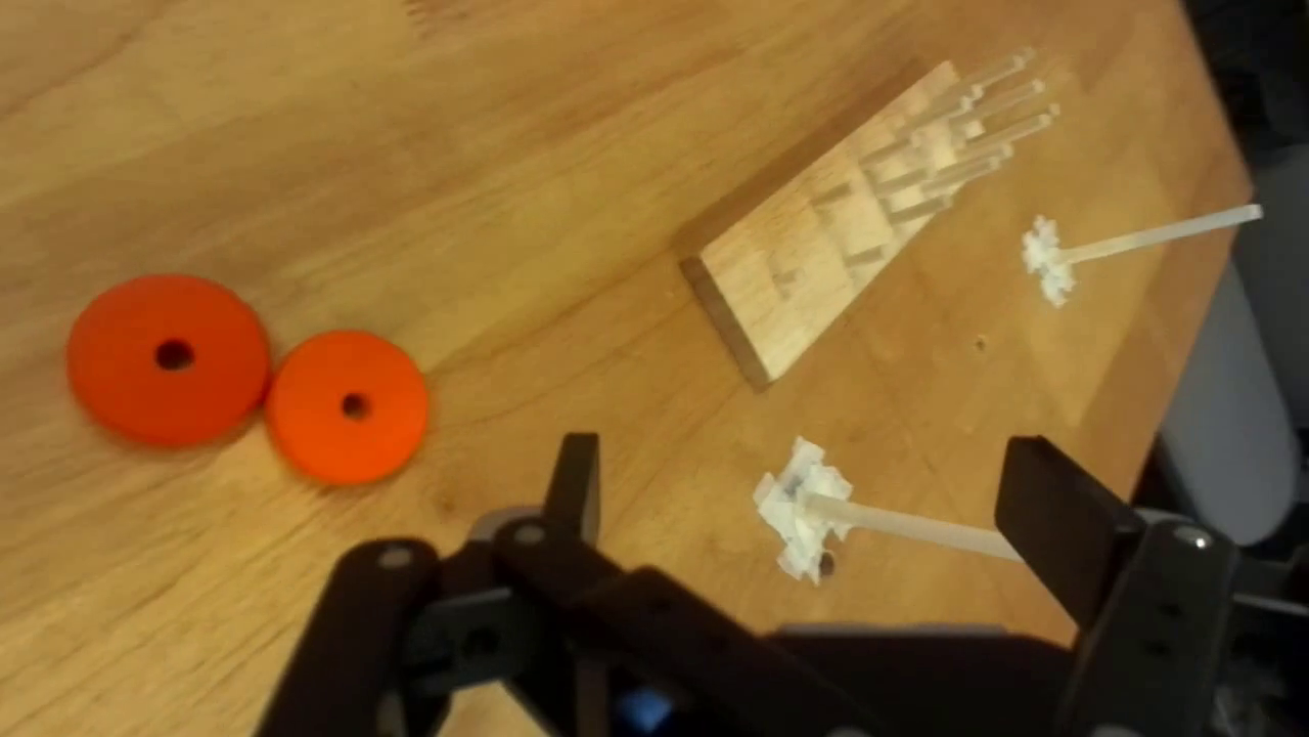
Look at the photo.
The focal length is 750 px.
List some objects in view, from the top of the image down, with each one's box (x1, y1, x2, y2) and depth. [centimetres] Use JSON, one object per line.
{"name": "wooden peg board", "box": [683, 61, 1011, 387], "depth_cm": 27.4}
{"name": "wooden stick", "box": [905, 95, 974, 131], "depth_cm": 36.4}
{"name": "wooden stick", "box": [923, 145, 1013, 191], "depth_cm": 34.5}
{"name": "wooden stick", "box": [887, 194, 952, 225], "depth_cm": 34.3}
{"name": "wooden stick", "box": [1058, 205, 1263, 264], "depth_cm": 41.9}
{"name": "gray chair", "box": [1160, 265, 1304, 546], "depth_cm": 109.8}
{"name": "orange wooden disc", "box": [65, 274, 271, 446], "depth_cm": 16.3}
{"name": "orange wooden disc", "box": [266, 331, 428, 484], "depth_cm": 18.1}
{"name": "wooden stick", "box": [797, 491, 1022, 560], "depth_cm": 22.8}

